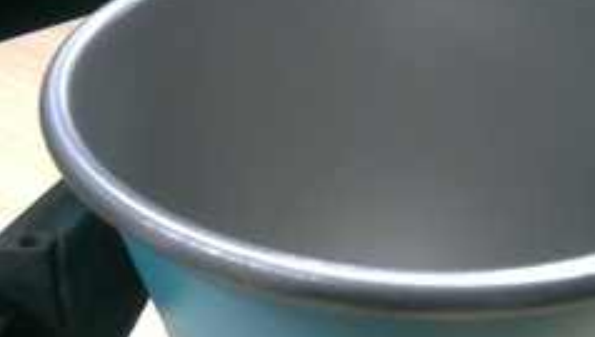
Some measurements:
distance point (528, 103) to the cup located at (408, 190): 5 centimeters.
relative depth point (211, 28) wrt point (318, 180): -5 centimeters.
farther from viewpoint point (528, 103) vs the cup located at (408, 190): The cup located at (408, 190).
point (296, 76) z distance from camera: 13 centimeters.
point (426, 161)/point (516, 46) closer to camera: Point (516, 46).
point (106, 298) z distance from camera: 8 centimeters.
